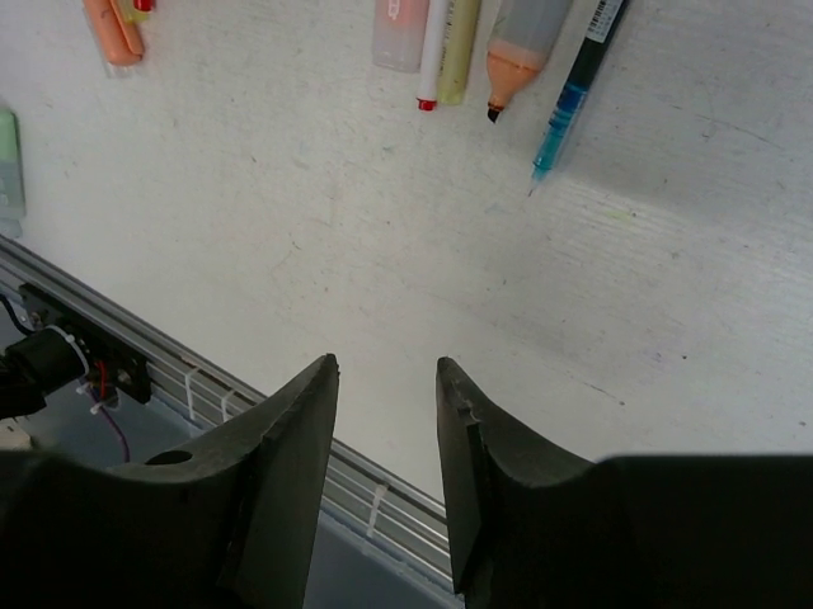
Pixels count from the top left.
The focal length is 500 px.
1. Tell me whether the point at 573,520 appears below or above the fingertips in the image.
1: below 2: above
1
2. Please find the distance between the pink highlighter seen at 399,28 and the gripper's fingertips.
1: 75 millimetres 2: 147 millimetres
2
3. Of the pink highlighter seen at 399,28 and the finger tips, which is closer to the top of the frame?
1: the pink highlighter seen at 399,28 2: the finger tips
1
